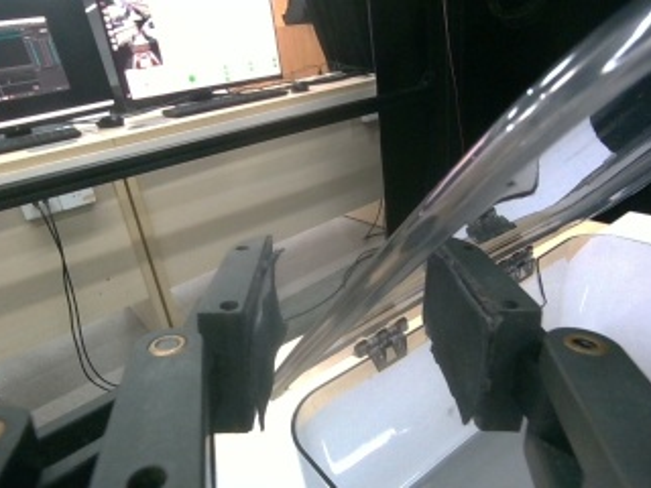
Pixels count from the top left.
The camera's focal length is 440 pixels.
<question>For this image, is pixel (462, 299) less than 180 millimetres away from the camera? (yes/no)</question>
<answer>Yes.</answer>
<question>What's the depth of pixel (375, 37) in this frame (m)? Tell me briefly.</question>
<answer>Relative to the camera, pixel (375, 37) sits at a depth of 1.182 metres.</answer>
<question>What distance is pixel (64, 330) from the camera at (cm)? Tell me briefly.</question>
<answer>Looking through the camera, pixel (64, 330) is about 119.5 centimetres away.</answer>
